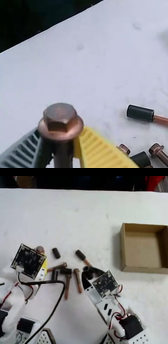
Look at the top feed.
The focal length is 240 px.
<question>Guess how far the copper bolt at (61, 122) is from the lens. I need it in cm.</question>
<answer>Roughly 10.7 centimeters from the viewpoint.</answer>
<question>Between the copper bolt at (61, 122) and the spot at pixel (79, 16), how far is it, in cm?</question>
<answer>Estimated: 46.1 centimeters.</answer>
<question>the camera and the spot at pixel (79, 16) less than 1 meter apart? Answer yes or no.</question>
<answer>Yes.</answer>
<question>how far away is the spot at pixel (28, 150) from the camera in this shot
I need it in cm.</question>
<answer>Maybe 10.0 centimeters.</answer>
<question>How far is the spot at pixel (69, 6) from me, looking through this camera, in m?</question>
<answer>Roughly 0.564 meters.</answer>
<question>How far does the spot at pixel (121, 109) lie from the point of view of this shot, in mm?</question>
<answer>I'd say 357 millimeters.</answer>
